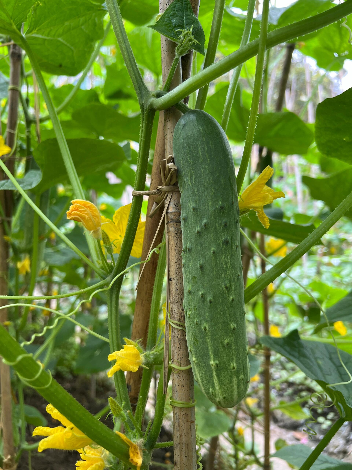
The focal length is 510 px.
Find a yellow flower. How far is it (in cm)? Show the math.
Pixel: (259, 196)
Edge pixels: (246, 213), (270, 167)
Size in pixels = √((270 - 246)² + (213 - 167)²) = 52 px
Physical size ≈ 3.9 cm
Depth = focal length · physical size / size in pixels = 510 · 3.9 / 52 = 38.2 cm
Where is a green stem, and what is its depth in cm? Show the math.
Pixel: (58, 137)
Edge pixels: (23, 36), (96, 260)
Size in pixels = √((96 - 23)² + (260 - 36)²) = 236 px
Physical size ≈ 20.6 cm
Depth = focal length · physical size / size in pixels = 510 · 20.6 / 236 = 44.5 cm
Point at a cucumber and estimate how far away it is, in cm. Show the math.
Pixel: (210, 260)
Edge pixels: (196, 109), (225, 405)
Size in pixels = √((225 - 196)² + (405 - 109)²) = 297 px
Physical size ≈ 19.3 cm
Depth = focal length · physical size / size in pixels = 510 · 19.3 / 297 = 33.1 cm
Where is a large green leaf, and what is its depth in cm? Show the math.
Pixel: (81, 158)
Edge pixels: (39, 165), (123, 152)
Size in pixels = √((123 - 39)² + (165 - 152)²) = 85 px
Physical size ≈ 8.8 cm
Depth = focal length · physical size / size in pixels = 510 · 8.8 / 85 = 52.8 cm
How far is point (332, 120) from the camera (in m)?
0.456
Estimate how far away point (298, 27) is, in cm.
33.7
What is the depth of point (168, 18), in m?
0.350
